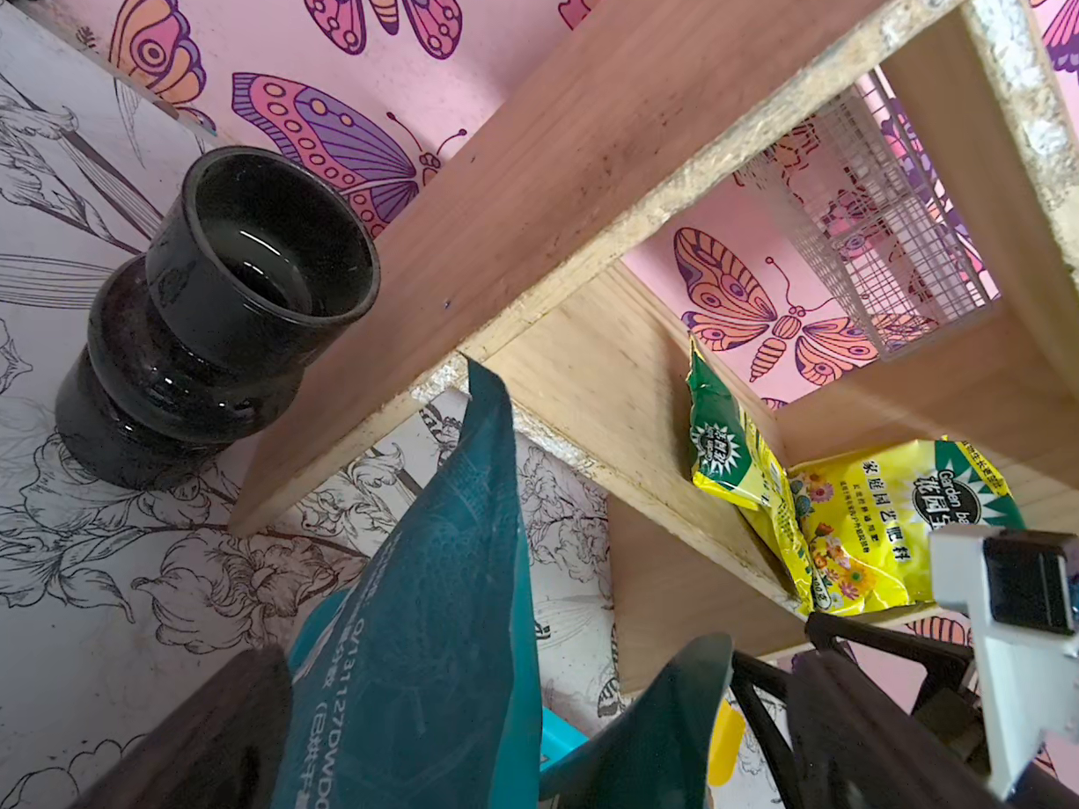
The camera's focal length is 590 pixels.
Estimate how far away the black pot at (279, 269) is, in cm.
30.2
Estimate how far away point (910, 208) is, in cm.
55.9
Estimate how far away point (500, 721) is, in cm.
11.4
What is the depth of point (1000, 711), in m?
0.214
